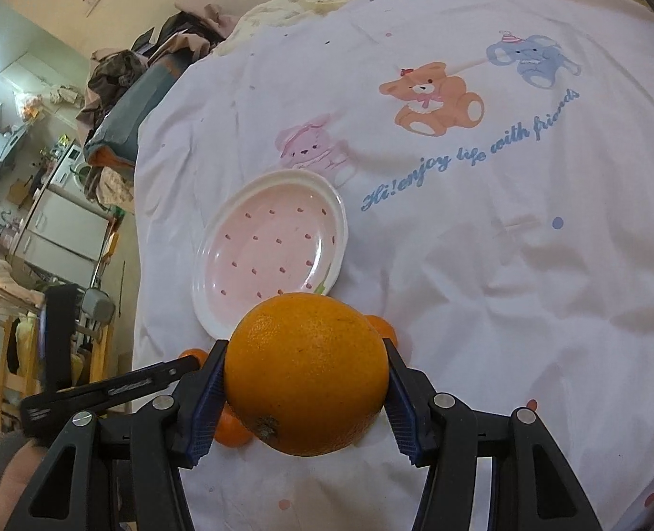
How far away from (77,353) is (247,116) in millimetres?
2023

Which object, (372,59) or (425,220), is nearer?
(425,220)

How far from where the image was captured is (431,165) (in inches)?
9.47

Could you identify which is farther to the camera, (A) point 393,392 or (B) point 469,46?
(B) point 469,46

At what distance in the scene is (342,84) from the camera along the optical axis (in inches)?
14.41

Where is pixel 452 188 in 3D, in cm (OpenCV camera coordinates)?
(10.6, -6.5, 22.5)

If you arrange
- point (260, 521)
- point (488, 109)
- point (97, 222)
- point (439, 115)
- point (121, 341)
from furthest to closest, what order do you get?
point (97, 222)
point (121, 341)
point (439, 115)
point (488, 109)
point (260, 521)

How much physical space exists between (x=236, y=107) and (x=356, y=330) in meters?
0.54

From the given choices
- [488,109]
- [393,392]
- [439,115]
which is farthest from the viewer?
[439,115]

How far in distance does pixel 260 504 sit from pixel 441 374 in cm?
18.3

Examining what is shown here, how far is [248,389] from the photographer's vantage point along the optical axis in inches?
3.11

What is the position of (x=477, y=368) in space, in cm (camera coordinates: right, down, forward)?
(10.3, 6.9, 17.2)

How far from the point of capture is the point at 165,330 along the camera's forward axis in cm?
31.5

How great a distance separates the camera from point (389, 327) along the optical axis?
0.686ft

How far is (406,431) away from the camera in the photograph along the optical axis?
71 millimetres

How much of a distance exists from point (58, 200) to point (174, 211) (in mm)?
2484

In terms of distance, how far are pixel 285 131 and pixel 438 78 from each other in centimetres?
22.5

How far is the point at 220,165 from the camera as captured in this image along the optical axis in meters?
0.42

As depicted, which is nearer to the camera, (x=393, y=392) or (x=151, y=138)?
(x=393, y=392)

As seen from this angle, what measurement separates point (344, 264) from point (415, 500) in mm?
204

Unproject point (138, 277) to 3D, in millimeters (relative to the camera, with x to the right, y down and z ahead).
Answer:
(-1126, 68, 1503)

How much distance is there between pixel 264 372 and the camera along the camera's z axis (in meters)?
0.08

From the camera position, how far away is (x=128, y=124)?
0.47 meters
